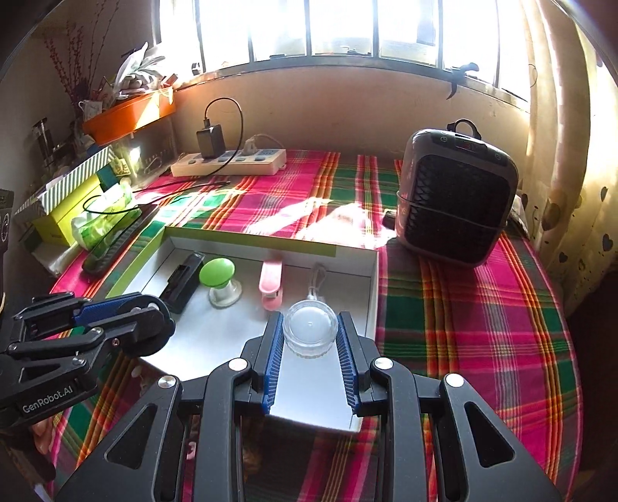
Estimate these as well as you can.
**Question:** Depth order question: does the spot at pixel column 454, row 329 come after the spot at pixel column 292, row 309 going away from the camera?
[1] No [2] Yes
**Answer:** 2

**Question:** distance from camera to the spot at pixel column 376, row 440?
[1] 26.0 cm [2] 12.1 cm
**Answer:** 2

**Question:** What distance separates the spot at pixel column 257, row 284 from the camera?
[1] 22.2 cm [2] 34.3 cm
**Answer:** 1

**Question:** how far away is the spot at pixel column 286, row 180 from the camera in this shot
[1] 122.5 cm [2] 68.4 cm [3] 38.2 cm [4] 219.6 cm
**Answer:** 3

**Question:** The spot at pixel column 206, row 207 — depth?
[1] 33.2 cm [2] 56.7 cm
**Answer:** 1

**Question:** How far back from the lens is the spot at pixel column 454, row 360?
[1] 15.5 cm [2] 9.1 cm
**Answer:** 1

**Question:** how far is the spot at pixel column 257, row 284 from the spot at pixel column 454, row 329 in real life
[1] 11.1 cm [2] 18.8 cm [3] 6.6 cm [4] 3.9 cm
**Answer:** 2

